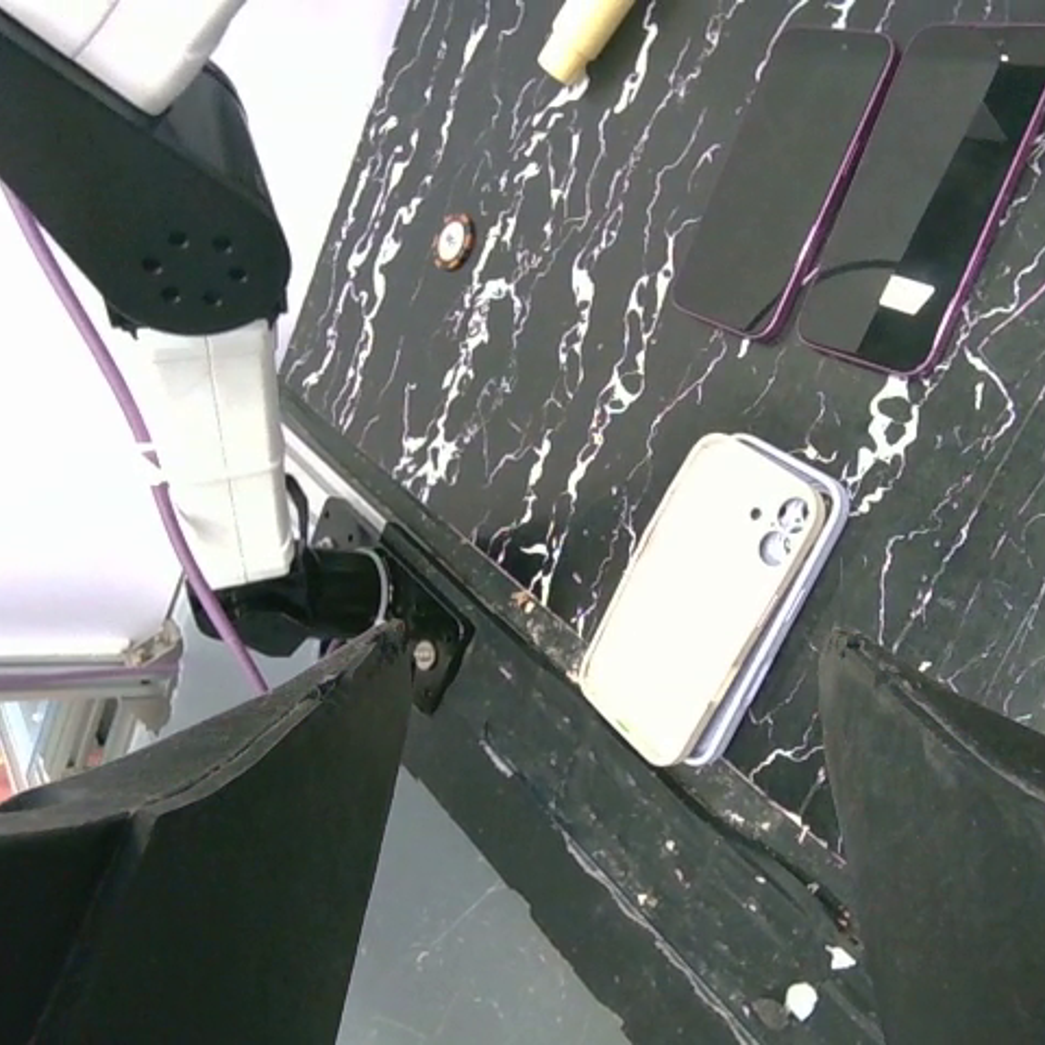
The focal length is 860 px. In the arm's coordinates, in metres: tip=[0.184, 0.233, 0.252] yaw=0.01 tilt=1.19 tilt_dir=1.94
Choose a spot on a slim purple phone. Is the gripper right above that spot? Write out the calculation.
Slim purple phone: pixel (810, 109)
Where the gripper would land: (1023, 670)
Gap right in the image ≈ -0.072 m
Gap up in the image ≈ 0.271 m
Image right, in the arm's axes = (cos(yaw), sin(yaw)) = (cos(0.01), sin(0.01)) = (1.000, 0.010)
Image up, in the arm's axes = (-sin(yaw), cos(yaw)) = (-0.010, 1.000)
Move = gap right × image right + gap up × image up = -0.072 × (1.000, 0.010) + 0.271 × (-0.010, 1.000) = (-0.075, 0.270) m
New position = tip + move = (0.184, 0.233) + (-0.075, 0.270) = (0.109, 0.503) m
Distance to move = √((-0.075)² + 0.270²) = 0.280 m
Lined up (within 0.02 m)? 0.280 ≥ 0.02, so no
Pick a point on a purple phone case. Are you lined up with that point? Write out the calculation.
Purple phone case: pixel (817, 238)
Where the gripper would land: (1023, 670)
Gap right in the image ≈ -0.073 m
Gap up in the image ≈ 0.203 m
Image right, in the arm's axes = (cos(yaw), sin(yaw)) = (cos(0.01), sin(0.01)) = (1.000, 0.010)
Image up, in the arm's axes = (-sin(yaw), cos(yaw)) = (-0.010, 1.000)
Move = gap right × image right + gap up × image up = -0.073 × (1.000, 0.010) + 0.203 × (-0.010, 1.000) = (-0.075, 0.202) m
New position = tip + move = (0.184, 0.233) + (-0.075, 0.202) = (0.109, 0.435) m
Distance to move = √((-0.075)² + 0.202²) = 0.215 m
Lined up (within 0.02 m)? 0.215 ≥ 0.02, so no
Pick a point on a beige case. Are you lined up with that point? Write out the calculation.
Beige case: pixel (723, 545)
Where the gripper would land: (1023, 670)
Gap right in the image ≈ -0.123 m
Gap up in the image ≈ 0.060 m
Image right, in the arm's axes = (cos(yaw), sin(yaw)) = (cos(0.01), sin(0.01)) = (1.000, 0.010)
Image up, in the arm's axes = (-sin(yaw), cos(yaw)) = (-0.010, 1.000)
Move = gap right × image right + gap up × image up = -0.123 × (1.000, 0.010) + 0.060 × (-0.010, 1.000) = (-0.124, 0.059) m
New position = tip + move = (0.184, 0.233) + (-0.124, 0.059) = (0.060, 0.292) m
Distance to move = √((-0.124)² + 0.059²) = 0.137 m
Lined up (within 0.02 m)? 0.137 ≥ 0.02, so no
